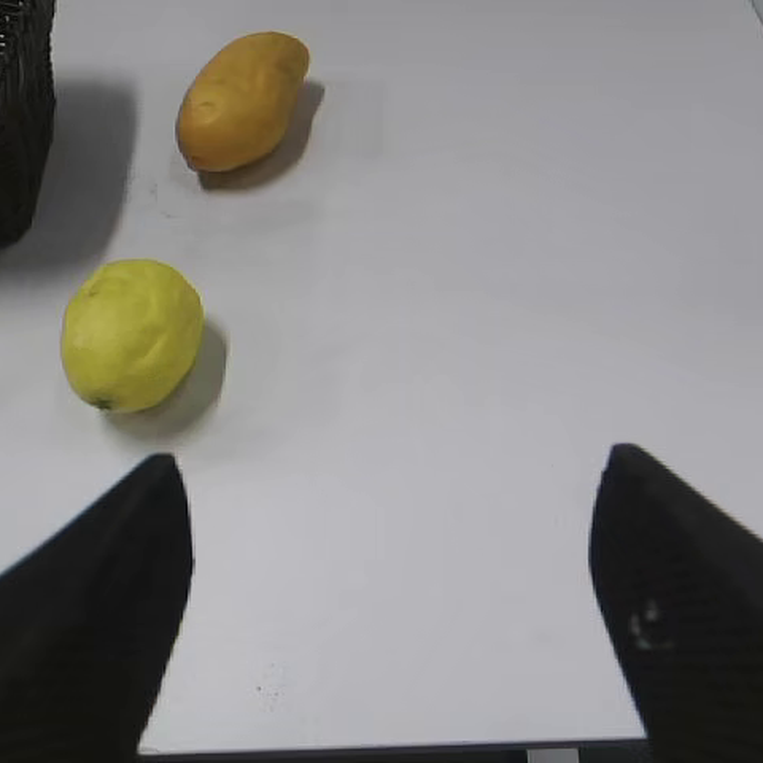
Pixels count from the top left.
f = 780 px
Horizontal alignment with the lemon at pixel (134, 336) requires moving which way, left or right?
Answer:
left
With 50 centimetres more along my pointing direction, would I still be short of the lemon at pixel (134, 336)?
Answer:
no
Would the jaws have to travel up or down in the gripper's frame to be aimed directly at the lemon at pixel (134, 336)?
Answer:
down
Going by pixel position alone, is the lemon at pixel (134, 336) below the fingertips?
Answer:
no
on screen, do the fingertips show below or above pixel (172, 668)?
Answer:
above
